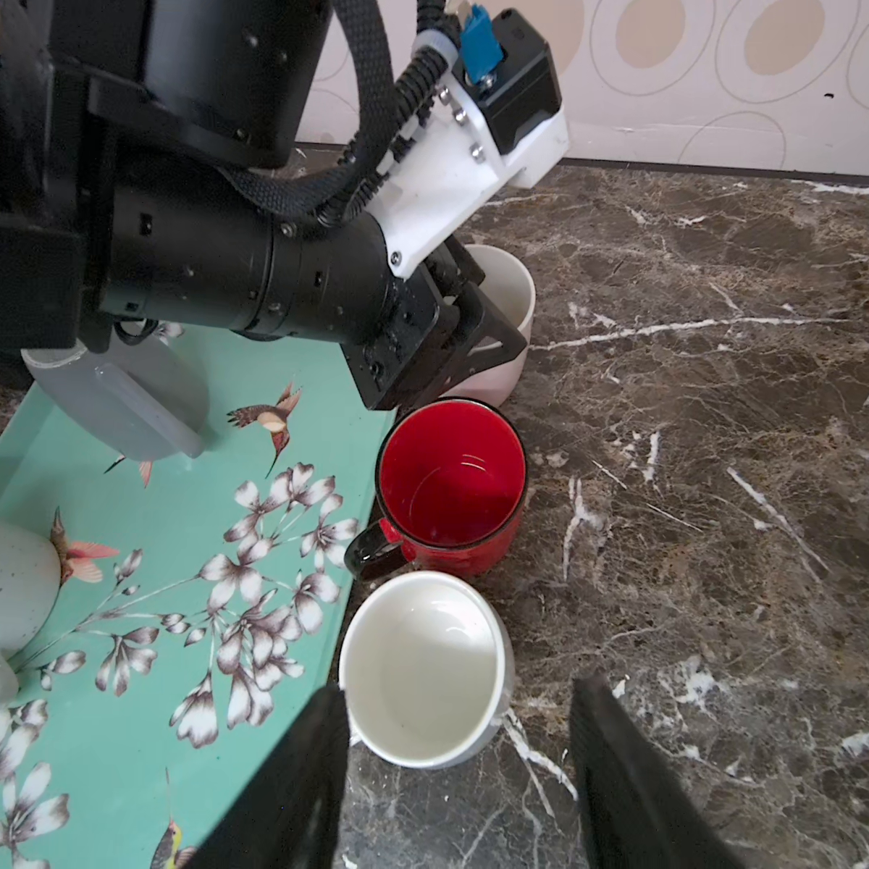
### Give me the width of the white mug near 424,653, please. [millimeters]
84 mm

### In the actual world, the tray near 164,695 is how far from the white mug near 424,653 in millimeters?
190 mm

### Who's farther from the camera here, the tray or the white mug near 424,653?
The tray

